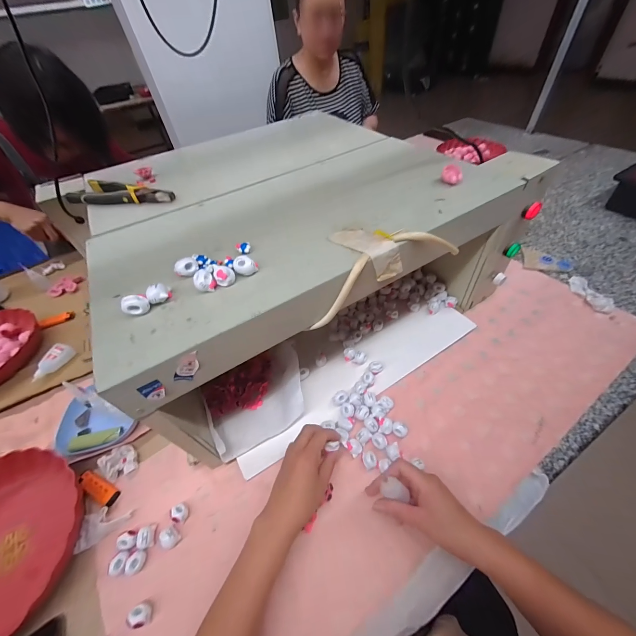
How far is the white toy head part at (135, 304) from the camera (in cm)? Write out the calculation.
Edge pixels: (120, 305), (150, 305)
Real size parallel to the image plane ≈ 3.2 cm
Size in pixels = 150 − 120 = 30 px
Focal length ≈ 280 px
Depth = focal length × real size ÷ size in pixels = 280 × 3.2 ÷ 30 = 29.9 cm
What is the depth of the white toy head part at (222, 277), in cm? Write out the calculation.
Edge pixels: (212, 276), (236, 276)
Real size parallel to the image plane ≈ 2.6 cm
Size in pixels = 236 − 212 = 24 px
Depth = focal length × real size ÷ size in pixels = 280 × 2.6 ÷ 24 = 30.3 cm
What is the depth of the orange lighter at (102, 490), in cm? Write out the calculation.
Edge pixels: (79, 476), (116, 501)
Real size parallel to the image plane ≈ 6.9 cm
Size in pixels = √((116 − 79)² + (501 − 476)²) = 45 px
Depth = focal length × real size ÷ size in pixels = 280 × 6.9 ÷ 45 = 42.9 cm
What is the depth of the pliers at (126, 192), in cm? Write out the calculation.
Edge pixels: (66, 193), (174, 199)
Real size parallel to the image plane ≈ 19.5 cm
Size in pixels = √((174 − 66)² + (199 − 193)²) = 108 px
Depth = focal length × real size ÷ size in pixels = 280 × 19.5 ÷ 108 = 50.6 cm
